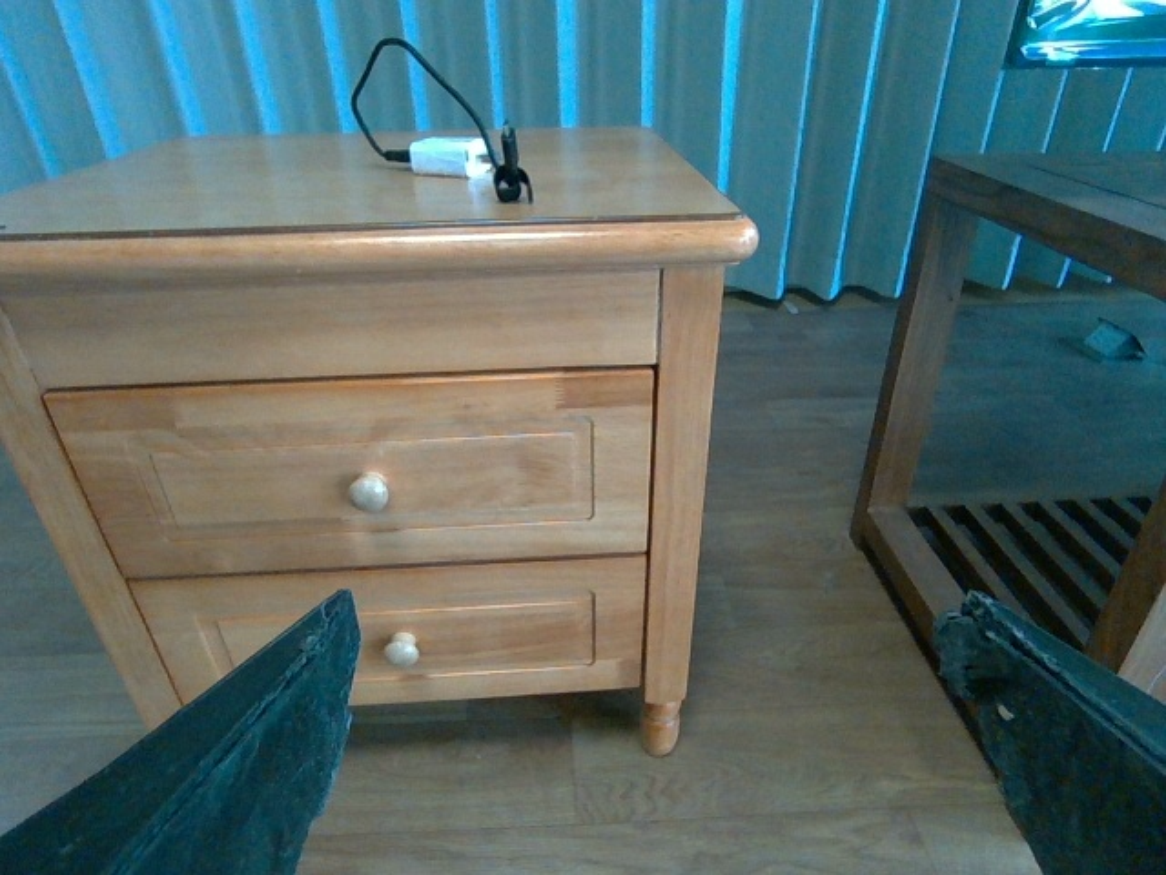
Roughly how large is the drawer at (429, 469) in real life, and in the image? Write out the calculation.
Real size: about 36.8 cm
Endpoints: (83, 485), (649, 459)
Size in pixels = sqrt((649 - 83)^2 + (485 - 459)^2) = 567 px
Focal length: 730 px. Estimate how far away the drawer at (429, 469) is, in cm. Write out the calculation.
Depth = focal length * real size / size in pixels = 730 * 36.8 / 567 = 47.4 cm
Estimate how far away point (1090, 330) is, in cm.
152.0
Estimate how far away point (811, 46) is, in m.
1.36
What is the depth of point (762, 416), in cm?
121.6
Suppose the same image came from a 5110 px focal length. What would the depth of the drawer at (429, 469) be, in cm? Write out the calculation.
Depth = focal length * real size / size in pixels = 5110 * 36.8 / 567 = 331.7 cm
